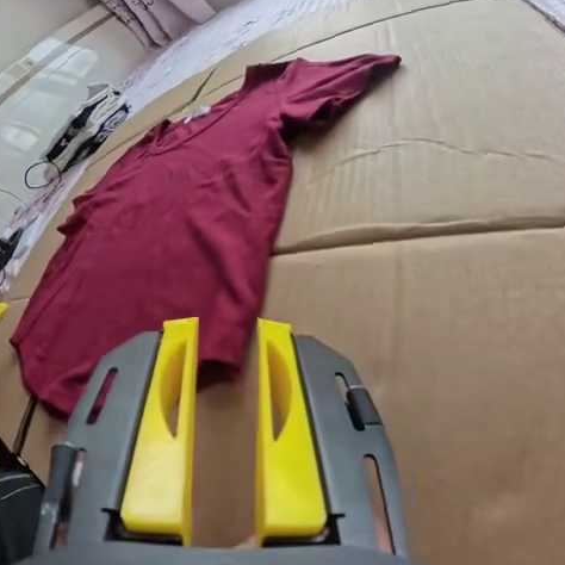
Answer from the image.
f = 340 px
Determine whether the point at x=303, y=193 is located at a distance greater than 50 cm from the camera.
no
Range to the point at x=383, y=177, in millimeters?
228
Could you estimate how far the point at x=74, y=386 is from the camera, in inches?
10.6
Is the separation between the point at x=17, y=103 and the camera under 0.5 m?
no
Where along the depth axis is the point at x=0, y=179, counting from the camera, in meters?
0.982
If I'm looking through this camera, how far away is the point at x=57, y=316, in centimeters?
36.3
